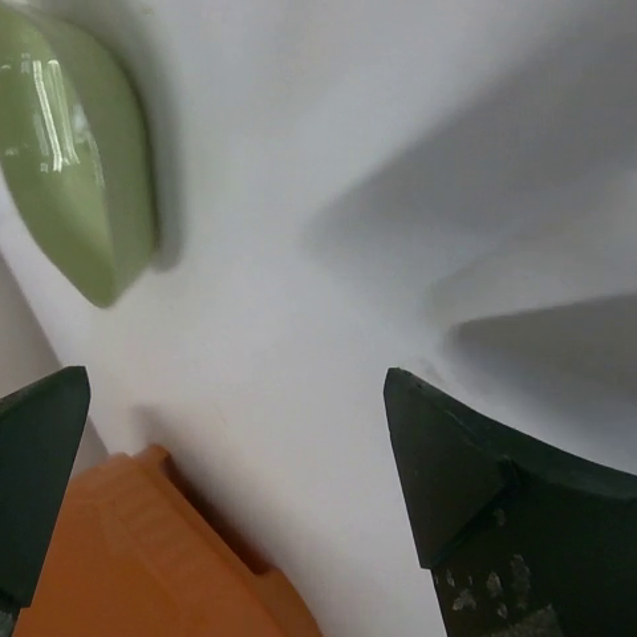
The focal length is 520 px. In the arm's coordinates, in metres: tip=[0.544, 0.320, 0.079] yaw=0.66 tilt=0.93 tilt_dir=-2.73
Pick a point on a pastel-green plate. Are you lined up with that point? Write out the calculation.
Pastel-green plate: at (61, 106)
Spot straight below the gripper: (355, 316)
Error right in the image ≈ -0.202 m
Error up in the image ≈ 0.022 m
Image right, in the arm's axes = (cos(yaw), sin(yaw)) = (cos(0.66), sin(0.66)) = (0.790, 0.613)
Image up, in the arm's axes = (-sin(yaw), cos(yaw)) = (-0.613, 0.790)
Move = error right × image right + error up × image up = -0.202 × (0.790, 0.613) + 0.022 × (-0.613, 0.790) = (-0.173, -0.106) m
New position = tip + move = (0.544, 0.320) + (-0.173, -0.106) = (0.371, 0.214) m
Length of the move = √((-0.173)² + (-0.106)²) = 0.203 m
Lined up (within 0.02 m)? 0.203 ≥ 0.02, so no
